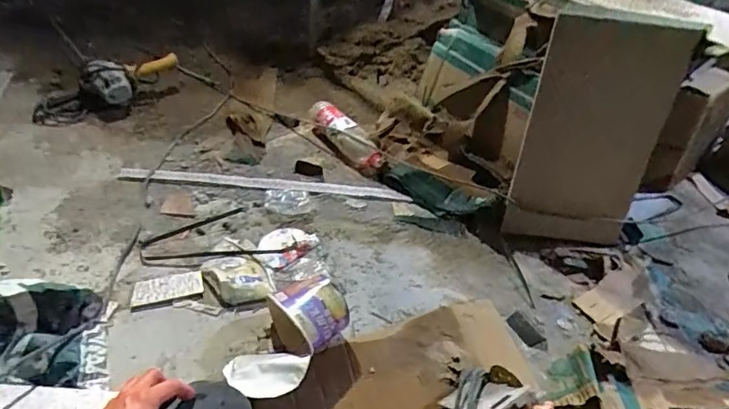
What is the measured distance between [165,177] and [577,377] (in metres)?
1.09

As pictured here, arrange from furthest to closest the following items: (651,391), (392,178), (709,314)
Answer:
1. (392,178)
2. (709,314)
3. (651,391)

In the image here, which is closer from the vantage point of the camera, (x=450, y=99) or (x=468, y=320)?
(x=468, y=320)

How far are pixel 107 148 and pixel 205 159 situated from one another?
304 millimetres

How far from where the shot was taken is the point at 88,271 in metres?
1.04

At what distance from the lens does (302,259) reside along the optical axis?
1.12 meters

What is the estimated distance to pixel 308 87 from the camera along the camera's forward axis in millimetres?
1673

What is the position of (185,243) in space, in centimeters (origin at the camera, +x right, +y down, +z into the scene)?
(-41.3, 9.0, 112.7)

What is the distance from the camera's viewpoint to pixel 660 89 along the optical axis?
1100 mm

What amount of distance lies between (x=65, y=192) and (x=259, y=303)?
2.103 ft

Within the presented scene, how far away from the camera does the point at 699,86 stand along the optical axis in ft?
4.16

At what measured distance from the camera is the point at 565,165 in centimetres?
119.2

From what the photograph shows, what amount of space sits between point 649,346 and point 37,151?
164.5cm

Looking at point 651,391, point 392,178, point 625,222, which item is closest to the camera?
point 651,391

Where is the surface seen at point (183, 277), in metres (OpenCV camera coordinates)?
(-0.388, 0.156, 1.046)

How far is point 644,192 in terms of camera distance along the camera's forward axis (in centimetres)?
141.2

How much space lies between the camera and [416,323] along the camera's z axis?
3.319 feet

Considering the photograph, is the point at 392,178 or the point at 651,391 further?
the point at 392,178

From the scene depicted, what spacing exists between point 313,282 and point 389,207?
0.41 m

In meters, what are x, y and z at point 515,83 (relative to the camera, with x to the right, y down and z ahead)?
(0.402, -0.324, 1.298)

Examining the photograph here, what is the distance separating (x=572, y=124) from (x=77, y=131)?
4.510 ft

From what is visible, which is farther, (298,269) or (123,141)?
(123,141)

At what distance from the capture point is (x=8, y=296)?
0.84 metres
